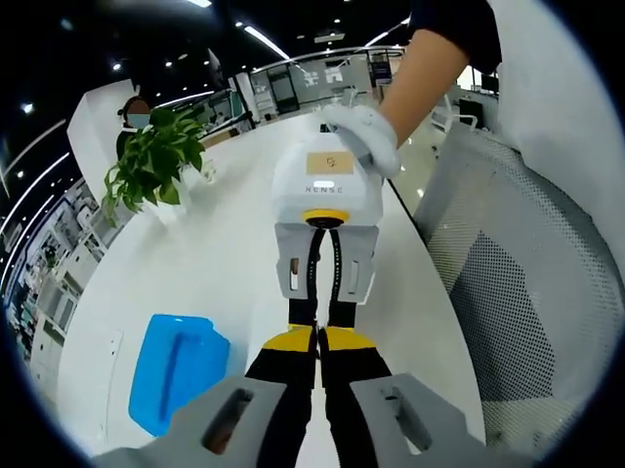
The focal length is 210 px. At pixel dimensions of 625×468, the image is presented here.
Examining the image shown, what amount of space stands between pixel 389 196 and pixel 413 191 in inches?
63.22

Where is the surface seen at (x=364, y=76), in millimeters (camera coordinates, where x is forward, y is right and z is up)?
(4448, 1356, 4466)

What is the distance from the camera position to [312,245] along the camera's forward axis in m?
0.166

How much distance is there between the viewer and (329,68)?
4.288m

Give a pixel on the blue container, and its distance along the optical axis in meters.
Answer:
(177, 369), 0.189 meters

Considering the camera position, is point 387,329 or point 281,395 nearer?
point 281,395

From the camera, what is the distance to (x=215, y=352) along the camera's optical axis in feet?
0.608

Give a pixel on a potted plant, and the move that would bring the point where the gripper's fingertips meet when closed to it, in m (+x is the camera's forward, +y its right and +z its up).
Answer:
(151, 166), offset (0.221, -0.376, 0.213)

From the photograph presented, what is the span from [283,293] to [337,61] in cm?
624.6

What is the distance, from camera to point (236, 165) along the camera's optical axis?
76.3 cm

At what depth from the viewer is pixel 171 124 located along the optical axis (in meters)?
0.403

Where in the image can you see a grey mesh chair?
[527, 323]

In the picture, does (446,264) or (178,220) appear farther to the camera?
(178,220)

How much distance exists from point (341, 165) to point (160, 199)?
54.2cm

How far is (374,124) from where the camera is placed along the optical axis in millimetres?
102

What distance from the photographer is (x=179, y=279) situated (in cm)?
32.9

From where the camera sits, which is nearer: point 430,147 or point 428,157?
point 428,157

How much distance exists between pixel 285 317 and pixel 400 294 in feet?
0.461

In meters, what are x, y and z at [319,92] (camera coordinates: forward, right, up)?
(4.765, 0.088, 3.978)

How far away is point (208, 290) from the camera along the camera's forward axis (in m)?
0.294
